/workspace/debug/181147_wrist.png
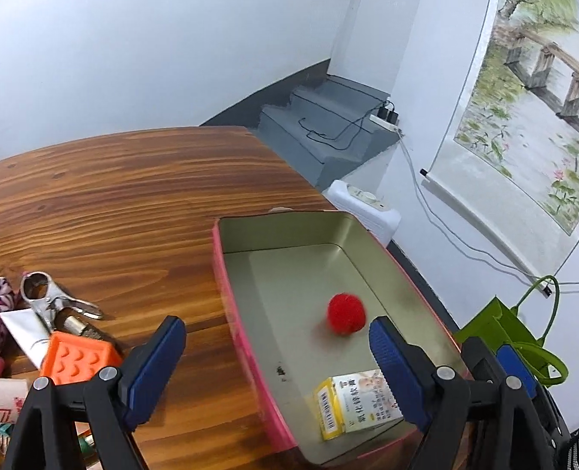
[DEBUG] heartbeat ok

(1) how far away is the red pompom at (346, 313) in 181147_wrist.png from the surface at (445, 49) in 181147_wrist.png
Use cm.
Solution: 134.4 centimeters
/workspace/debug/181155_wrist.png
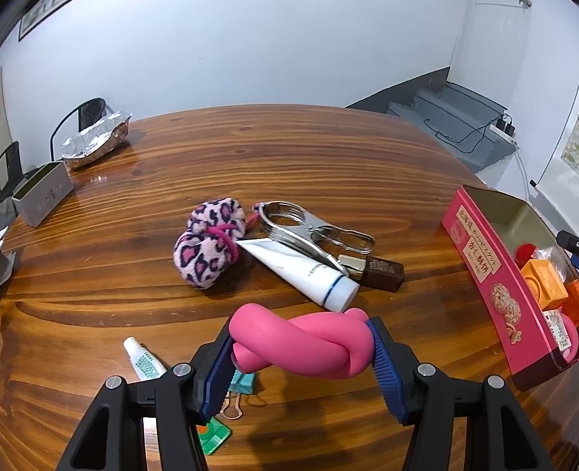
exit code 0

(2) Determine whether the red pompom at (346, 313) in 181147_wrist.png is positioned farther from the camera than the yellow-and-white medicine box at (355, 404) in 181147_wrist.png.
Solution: yes
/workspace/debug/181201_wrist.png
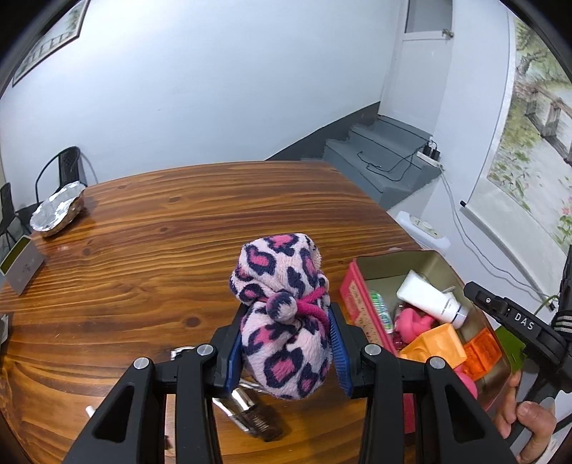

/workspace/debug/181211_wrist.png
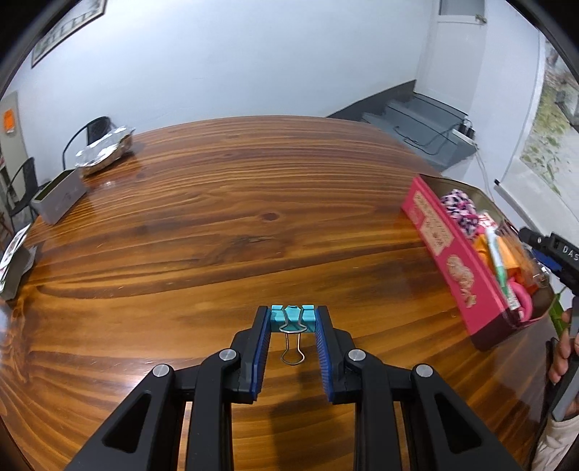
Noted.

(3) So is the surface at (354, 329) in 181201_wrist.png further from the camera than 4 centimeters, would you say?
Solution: yes
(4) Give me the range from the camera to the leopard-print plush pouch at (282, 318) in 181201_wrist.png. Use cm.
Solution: 8.3 centimeters
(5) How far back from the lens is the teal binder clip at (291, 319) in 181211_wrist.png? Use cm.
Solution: 11.3 centimeters
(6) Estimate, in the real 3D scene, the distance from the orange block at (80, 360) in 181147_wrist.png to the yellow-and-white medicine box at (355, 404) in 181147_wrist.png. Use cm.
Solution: 19.0 centimeters
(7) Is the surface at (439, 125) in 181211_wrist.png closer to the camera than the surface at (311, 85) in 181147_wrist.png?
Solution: yes
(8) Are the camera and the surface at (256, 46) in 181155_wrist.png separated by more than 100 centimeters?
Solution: yes
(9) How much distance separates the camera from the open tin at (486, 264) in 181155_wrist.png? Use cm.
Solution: 19.2 centimeters
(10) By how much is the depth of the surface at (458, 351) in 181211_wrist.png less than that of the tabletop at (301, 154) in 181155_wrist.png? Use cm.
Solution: 22.1 centimeters
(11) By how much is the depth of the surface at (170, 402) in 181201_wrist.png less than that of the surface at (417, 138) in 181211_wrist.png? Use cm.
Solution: 109.5 centimeters
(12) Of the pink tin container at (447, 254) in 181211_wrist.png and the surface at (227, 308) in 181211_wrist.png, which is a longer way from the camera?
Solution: the pink tin container at (447, 254) in 181211_wrist.png
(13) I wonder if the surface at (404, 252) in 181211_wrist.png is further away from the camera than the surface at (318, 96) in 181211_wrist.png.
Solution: no
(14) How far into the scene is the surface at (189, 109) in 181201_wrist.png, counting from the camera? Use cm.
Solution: 127.8 centimeters
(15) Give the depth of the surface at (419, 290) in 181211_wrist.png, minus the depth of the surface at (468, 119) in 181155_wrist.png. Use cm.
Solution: -92.3 centimeters
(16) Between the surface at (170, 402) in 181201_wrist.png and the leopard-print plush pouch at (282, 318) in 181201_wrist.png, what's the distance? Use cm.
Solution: 18.2 centimeters
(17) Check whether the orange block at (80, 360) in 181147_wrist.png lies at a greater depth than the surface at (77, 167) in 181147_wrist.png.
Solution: no
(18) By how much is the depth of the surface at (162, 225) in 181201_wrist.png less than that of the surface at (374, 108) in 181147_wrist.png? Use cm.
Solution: 100.2 centimeters
